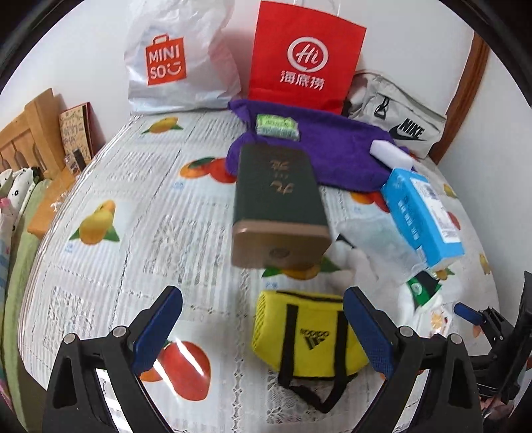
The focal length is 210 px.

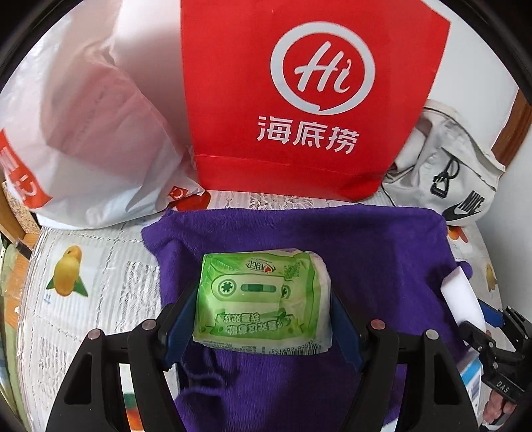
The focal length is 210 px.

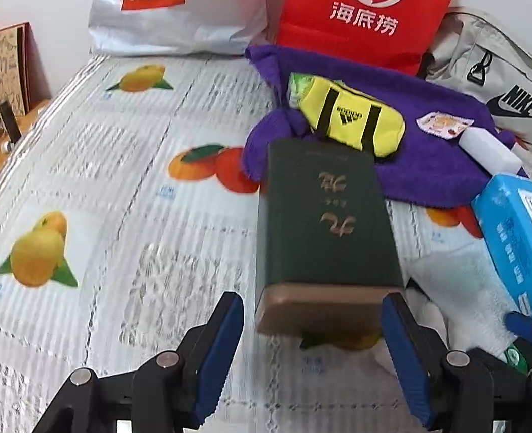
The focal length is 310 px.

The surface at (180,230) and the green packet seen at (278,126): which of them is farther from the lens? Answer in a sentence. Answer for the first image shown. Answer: The green packet seen at (278,126) is farther.
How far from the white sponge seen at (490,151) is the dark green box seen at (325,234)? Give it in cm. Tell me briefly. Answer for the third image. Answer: Looks like 29 centimeters.
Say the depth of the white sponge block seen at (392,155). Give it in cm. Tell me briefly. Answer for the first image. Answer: About 31 centimeters.
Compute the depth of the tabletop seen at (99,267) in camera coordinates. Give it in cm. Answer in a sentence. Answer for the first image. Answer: It's about 16 centimeters away.
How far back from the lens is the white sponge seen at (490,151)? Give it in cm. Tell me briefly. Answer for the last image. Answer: Roughly 30 centimeters.
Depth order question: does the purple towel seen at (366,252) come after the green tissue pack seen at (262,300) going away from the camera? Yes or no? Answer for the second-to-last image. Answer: yes
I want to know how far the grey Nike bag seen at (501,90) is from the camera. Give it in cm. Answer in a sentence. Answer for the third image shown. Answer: The grey Nike bag seen at (501,90) sits about 37 centimeters away.
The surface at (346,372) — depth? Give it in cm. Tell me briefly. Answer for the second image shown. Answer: Roughly 14 centimeters from the viewpoint.
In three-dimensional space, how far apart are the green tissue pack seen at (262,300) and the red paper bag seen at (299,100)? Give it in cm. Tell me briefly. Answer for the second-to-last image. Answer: roughly 15 centimeters
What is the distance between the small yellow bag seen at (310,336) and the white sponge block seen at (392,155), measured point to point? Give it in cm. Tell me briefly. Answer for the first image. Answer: About 34 centimeters apart.
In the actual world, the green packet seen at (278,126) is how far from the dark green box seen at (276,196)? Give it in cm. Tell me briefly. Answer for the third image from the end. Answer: Around 21 centimeters, point to point.
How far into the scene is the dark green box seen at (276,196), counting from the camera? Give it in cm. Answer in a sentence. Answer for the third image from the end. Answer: I'd say 17 centimeters.
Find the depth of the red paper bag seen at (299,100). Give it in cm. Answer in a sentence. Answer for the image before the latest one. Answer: I'd say 14 centimeters.
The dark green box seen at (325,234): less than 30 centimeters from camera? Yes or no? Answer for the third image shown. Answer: yes
